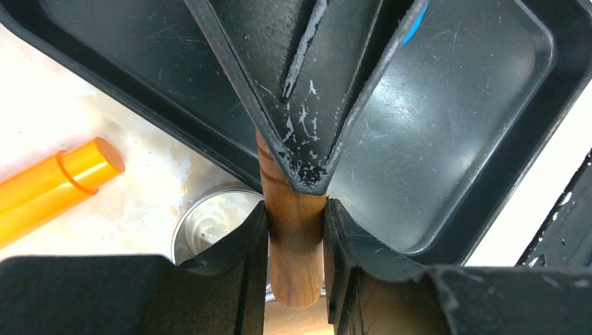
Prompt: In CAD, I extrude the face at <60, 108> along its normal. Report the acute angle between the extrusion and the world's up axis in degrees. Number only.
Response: 0

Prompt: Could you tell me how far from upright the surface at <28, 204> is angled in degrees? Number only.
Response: 88

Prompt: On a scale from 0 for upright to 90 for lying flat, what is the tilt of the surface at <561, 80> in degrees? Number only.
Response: 20

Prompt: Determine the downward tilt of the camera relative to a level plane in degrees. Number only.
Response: 78

